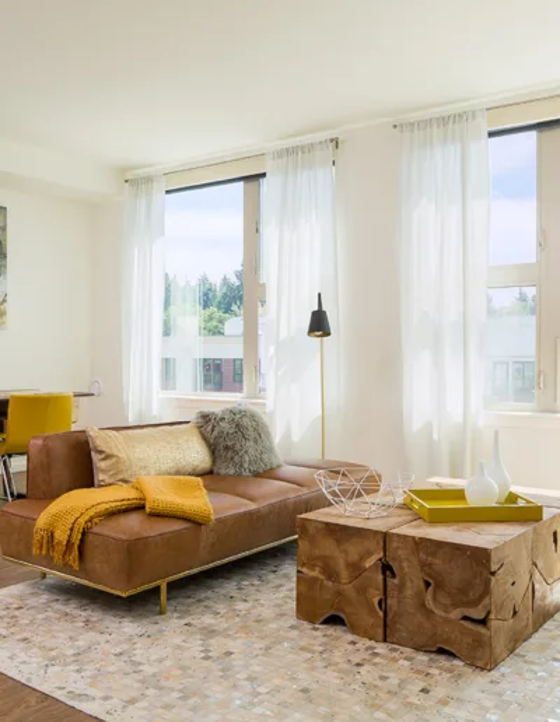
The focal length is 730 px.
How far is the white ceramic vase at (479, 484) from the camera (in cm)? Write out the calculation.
Edge pixels: (481, 462), (481, 506)
Actual size ~ 16.7 cm
Apparent size = 506 - 462 = 44 px
Depth = focal length * actual size / apparent size = 730 * 16.7 / 44 = 277.1 cm
